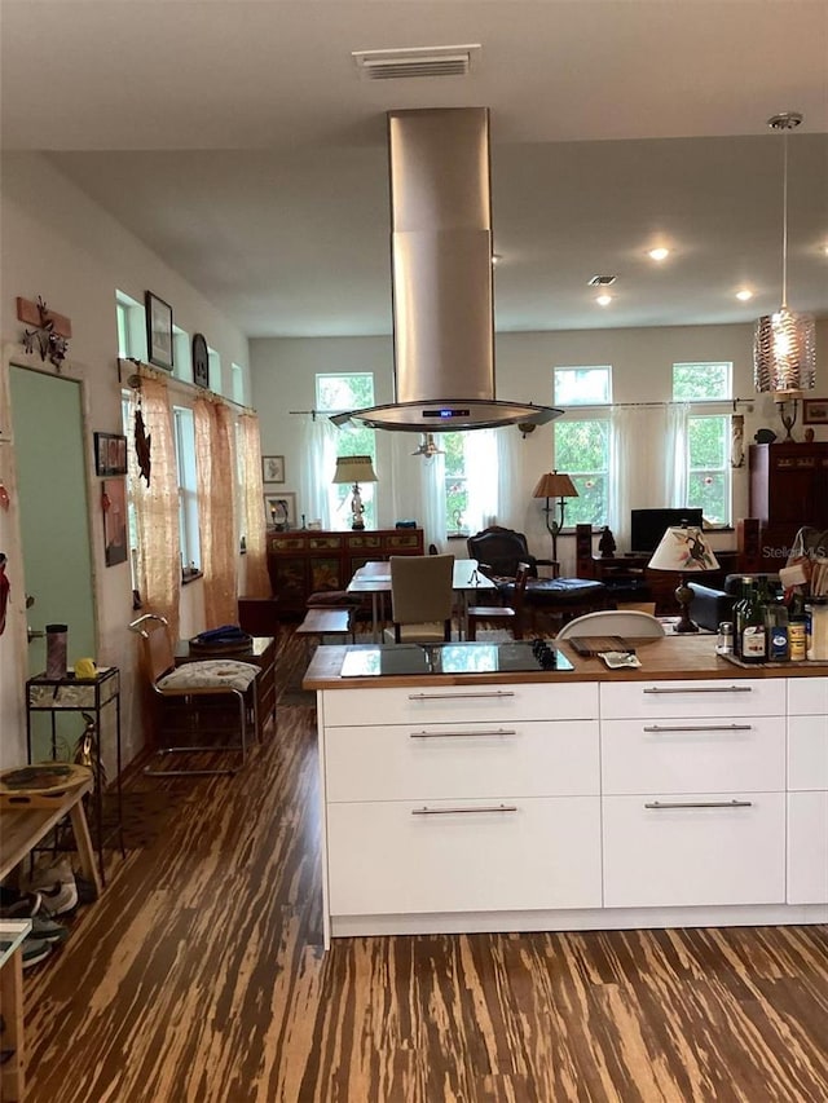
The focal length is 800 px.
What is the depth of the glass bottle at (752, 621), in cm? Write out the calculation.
Opposite edges: (748, 579), (751, 663)
Real span ≈ 26.2 cm
Span in pixels = √((751 − 748)² + (663 − 579)²) = 84 px
Depth = focal length × real span / span in pixels = 800 × 26.2 / 84 = 249.5 cm
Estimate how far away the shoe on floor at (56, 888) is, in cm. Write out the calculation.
Opposite edges: (45, 866), (64, 915)
Real span ≈ 18.0 cm
Span in pixels = √((64 − 45)² + (915 − 866)²) = 53 px
Depth = focal length × real span / span in pixels = 800 × 18.0 / 53 = 271.7 cm
